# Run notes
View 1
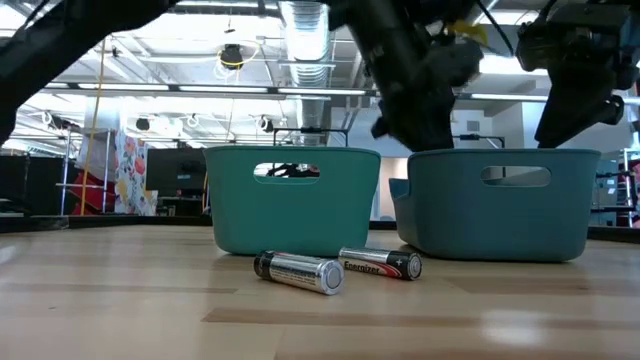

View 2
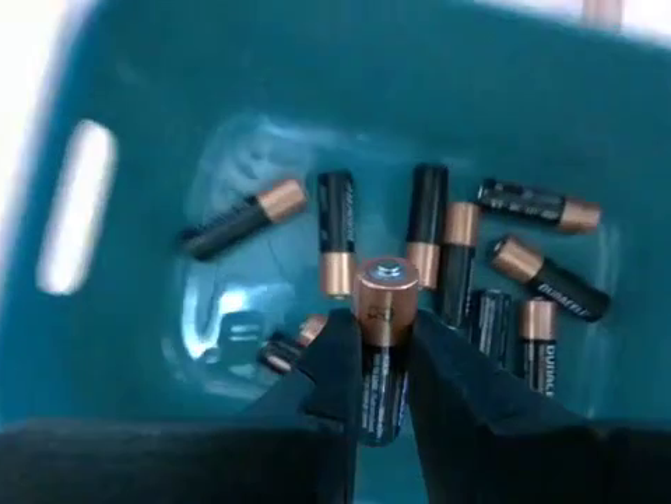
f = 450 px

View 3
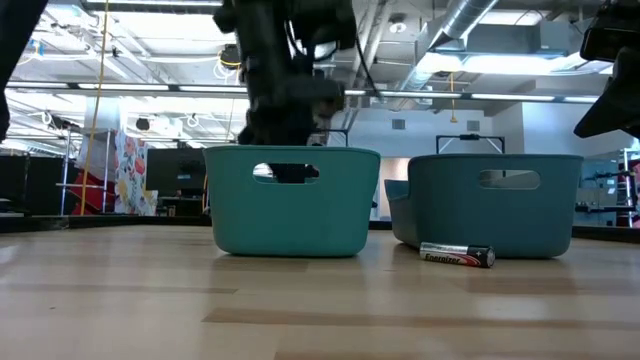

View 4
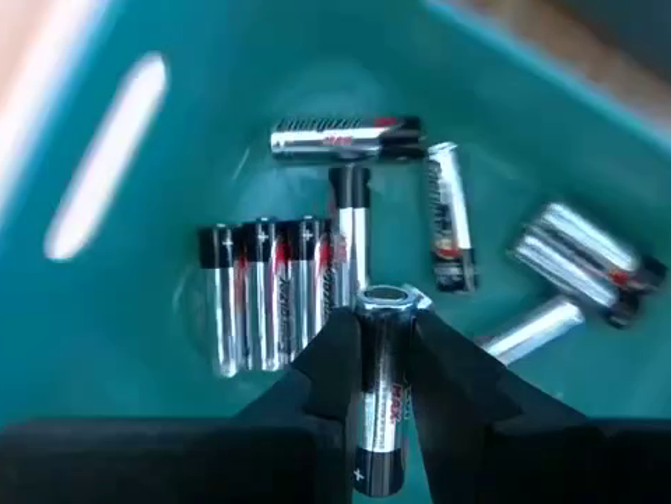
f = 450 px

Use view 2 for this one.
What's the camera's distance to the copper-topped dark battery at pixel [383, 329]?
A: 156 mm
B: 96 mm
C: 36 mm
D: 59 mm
B: 96 mm
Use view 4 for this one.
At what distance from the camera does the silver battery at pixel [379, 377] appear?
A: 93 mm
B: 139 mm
A: 93 mm
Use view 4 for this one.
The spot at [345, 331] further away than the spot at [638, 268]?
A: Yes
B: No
B: No
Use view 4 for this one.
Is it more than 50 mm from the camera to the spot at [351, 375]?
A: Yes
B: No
A: Yes
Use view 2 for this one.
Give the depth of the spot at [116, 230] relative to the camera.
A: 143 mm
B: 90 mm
A: 143 mm
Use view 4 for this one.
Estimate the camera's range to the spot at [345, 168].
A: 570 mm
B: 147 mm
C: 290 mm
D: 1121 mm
B: 147 mm
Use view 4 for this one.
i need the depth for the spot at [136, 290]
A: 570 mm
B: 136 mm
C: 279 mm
B: 136 mm
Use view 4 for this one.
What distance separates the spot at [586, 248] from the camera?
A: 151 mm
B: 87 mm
A: 151 mm
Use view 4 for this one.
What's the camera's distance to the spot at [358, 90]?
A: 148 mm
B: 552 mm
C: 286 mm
A: 148 mm
